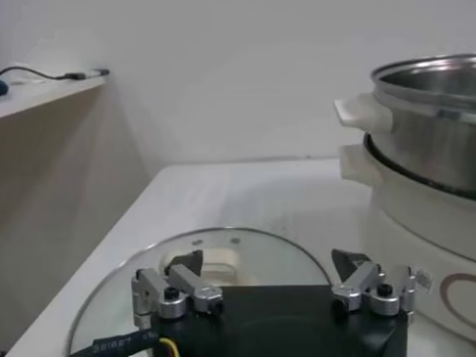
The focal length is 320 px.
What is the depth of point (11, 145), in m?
0.758
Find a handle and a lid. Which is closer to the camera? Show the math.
Handle: at (364, 114), depth ≈ 29.2 cm
Lid: at (251, 257), depth ≈ 41.7 cm
Depths: 29.2 < 41.7
Answer: handle
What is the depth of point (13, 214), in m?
0.845
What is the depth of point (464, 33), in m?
0.572
